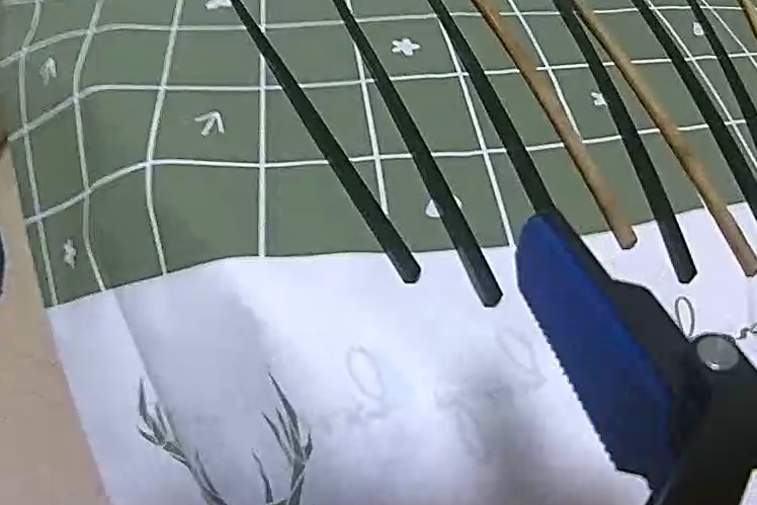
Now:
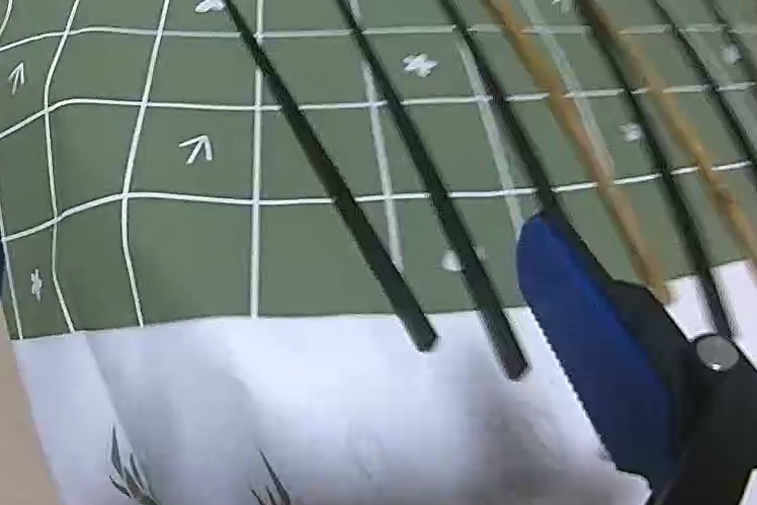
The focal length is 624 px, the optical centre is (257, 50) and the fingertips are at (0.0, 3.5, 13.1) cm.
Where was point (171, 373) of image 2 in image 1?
[191, 316]
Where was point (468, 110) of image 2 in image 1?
[449, 84]
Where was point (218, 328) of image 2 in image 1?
[231, 268]
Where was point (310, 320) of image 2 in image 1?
[311, 258]
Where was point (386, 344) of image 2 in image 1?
[376, 277]
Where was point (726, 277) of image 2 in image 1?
[686, 222]
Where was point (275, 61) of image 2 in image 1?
[277, 48]
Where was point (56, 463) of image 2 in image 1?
[87, 421]
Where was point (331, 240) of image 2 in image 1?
[328, 194]
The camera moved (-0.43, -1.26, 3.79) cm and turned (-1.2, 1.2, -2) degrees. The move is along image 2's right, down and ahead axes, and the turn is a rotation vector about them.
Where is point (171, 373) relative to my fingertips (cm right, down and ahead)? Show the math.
Match in image 1: (191, 316)
Lens distortion: too large to triangulate
Depth: about 18.9 cm
Right of the camera: about -2.9 cm
Down from the camera: about 10.9 cm
From the fingertips = (right, down, depth) - fingertips = (-2.9, 10.9, 18.9) - (0.0, 3.5, 13.1) = (-2.9, 7.4, 5.8) cm
Between the fingers? no
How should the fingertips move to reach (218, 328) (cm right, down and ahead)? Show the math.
Match in image 1: (231, 268)
Lens distortion: too large to triangulate
Depth: about 18.4 cm
Right of the camera: about -1.2 cm
Down from the camera: about 8.8 cm
From the fingertips = (right, down, depth) - fingertips = (-1.2, 8.8, 18.4) - (0.0, 3.5, 13.1) = (-1.2, 5.3, 5.3) cm
Between the fingers? no
